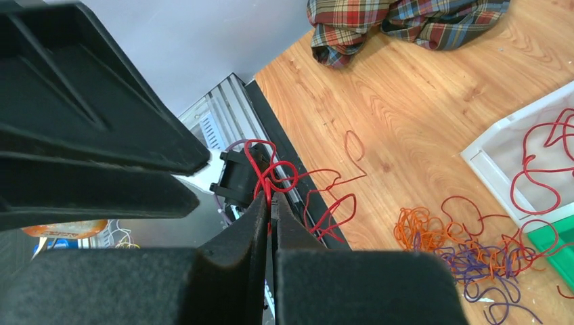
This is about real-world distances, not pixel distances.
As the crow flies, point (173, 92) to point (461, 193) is 23.7 inches.
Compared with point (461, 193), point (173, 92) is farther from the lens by 10.1 inches.
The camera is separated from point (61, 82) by 4.0 inches.
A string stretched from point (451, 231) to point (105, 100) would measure 17.1 inches.
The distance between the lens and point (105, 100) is 4.3 inches.
